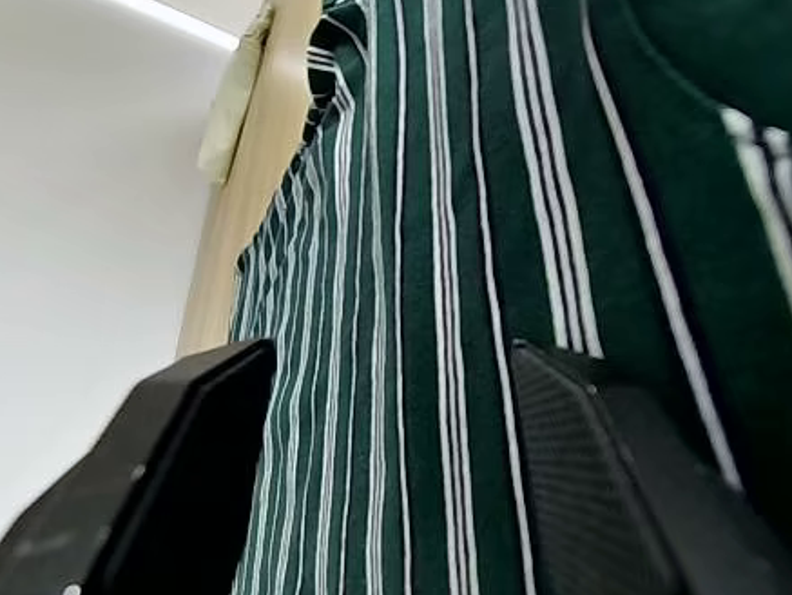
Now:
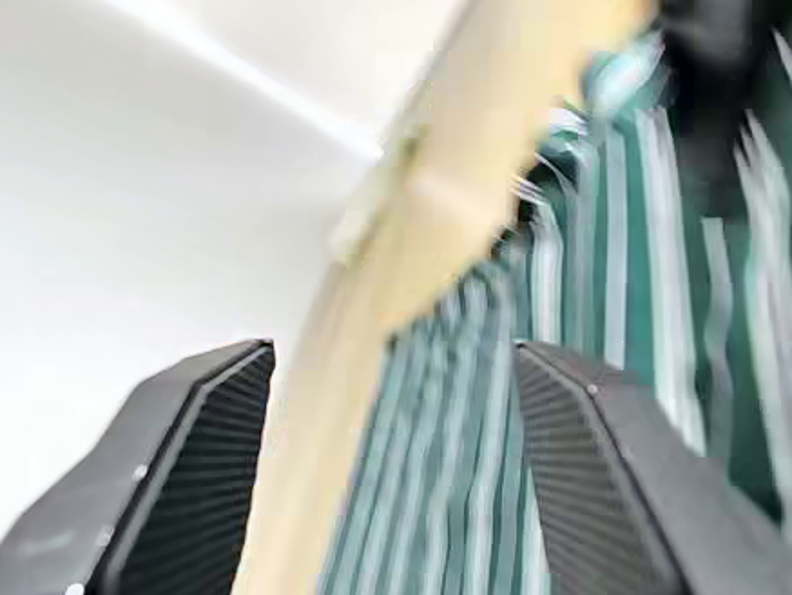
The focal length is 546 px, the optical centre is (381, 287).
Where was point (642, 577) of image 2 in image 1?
on the gripper
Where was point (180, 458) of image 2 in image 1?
on the gripper
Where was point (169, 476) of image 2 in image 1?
on the gripper
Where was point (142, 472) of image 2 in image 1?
on the gripper
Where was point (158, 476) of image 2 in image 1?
on the gripper
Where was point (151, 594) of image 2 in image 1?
on the gripper
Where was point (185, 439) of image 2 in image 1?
on the gripper
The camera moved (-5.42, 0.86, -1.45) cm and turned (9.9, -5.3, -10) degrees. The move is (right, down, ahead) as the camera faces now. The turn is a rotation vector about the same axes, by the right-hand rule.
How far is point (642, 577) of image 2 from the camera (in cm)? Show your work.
Match in image 1: it moves with the camera, so can't triangulate
Depth by eye ≈ 5.6 cm
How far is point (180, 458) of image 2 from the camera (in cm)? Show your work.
Match in image 1: it moves with the camera, so can't triangulate
Depth by eye ≈ 6.4 cm
